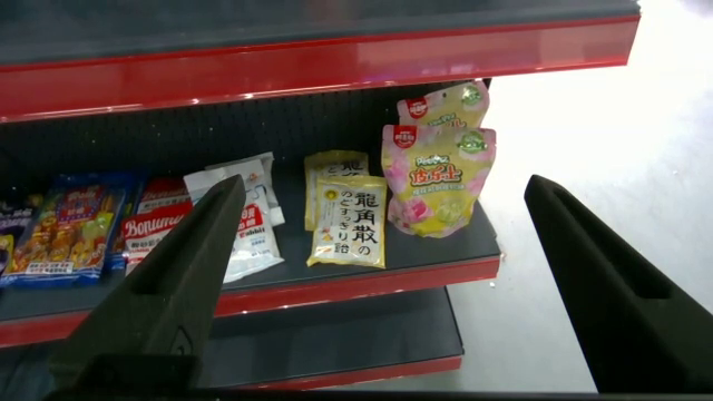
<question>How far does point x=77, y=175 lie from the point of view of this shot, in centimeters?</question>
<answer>71.9 cm</answer>
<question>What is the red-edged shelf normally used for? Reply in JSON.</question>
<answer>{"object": "shelf", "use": "storing and displaying goods"}</answer>
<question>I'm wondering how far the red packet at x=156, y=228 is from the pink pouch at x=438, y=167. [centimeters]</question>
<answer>48.7 cm</answer>
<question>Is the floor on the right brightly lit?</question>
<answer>Yes, the floor on the right looks bright and nearly washed out.</answer>
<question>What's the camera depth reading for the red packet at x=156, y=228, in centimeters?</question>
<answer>63.0 cm</answer>
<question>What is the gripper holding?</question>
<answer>The gripper isn't holding anything; its jaws are open and empty.</answer>
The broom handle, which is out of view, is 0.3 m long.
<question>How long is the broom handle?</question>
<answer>The broom handle is 0.3 m long.</answer>
